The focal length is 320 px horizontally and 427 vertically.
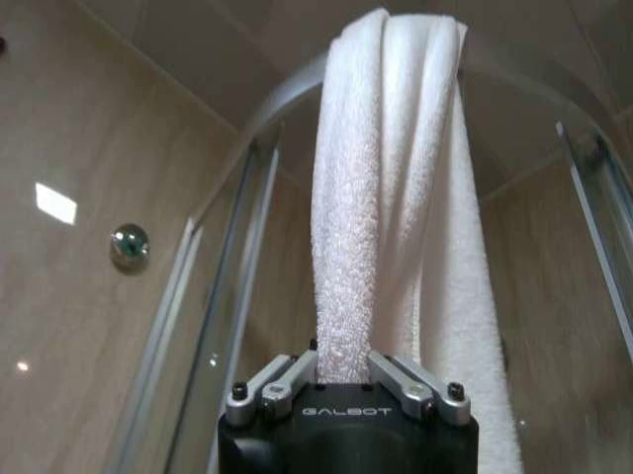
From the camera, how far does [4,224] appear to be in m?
0.696

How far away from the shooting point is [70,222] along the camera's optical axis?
77.2cm

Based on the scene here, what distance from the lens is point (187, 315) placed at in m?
0.840

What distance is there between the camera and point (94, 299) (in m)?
0.751

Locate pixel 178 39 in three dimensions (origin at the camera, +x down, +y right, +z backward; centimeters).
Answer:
(-45.9, -42.9, -97.0)

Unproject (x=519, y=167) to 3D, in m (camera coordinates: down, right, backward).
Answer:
(-0.185, 0.666, -1.064)

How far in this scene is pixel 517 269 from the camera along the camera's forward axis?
100.6 cm

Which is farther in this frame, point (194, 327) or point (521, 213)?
point (521, 213)

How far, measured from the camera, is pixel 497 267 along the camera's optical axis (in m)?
1.058

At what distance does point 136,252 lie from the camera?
0.831 metres

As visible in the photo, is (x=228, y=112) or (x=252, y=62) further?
(x=228, y=112)

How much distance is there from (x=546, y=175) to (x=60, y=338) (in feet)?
4.494

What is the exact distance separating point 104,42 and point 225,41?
36.2 centimetres

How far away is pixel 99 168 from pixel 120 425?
496 millimetres

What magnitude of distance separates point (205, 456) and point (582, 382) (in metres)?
0.888

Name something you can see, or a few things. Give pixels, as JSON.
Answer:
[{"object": "towel", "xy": [386, 206]}]

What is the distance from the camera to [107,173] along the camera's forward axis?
0.857 metres

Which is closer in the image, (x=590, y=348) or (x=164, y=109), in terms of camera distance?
(x=590, y=348)
